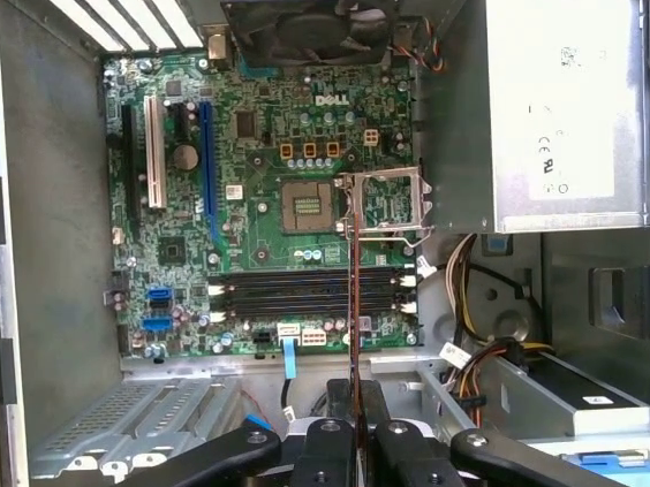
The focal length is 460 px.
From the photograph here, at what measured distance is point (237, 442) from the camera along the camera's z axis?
0.341 ft

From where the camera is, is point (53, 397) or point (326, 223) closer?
point (53, 397)

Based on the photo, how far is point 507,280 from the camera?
37.6 cm

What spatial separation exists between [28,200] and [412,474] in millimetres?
272

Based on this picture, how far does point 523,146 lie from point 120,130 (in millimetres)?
296

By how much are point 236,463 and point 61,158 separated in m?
0.28

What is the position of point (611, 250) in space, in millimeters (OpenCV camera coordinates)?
(171, 4, 270)

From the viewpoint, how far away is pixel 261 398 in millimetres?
381

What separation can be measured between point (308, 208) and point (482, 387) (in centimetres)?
19.7

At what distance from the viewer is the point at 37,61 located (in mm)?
283

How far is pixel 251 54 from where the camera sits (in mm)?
291

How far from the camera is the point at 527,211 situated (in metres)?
0.23

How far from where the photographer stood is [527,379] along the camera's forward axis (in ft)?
0.93

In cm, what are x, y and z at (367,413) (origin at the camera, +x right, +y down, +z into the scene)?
(1.2, 4.9, 13.1)

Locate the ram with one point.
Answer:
[355,318]

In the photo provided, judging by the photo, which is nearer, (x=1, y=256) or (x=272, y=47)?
(x=1, y=256)

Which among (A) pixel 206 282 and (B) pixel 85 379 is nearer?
(B) pixel 85 379

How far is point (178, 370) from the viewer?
0.38 meters
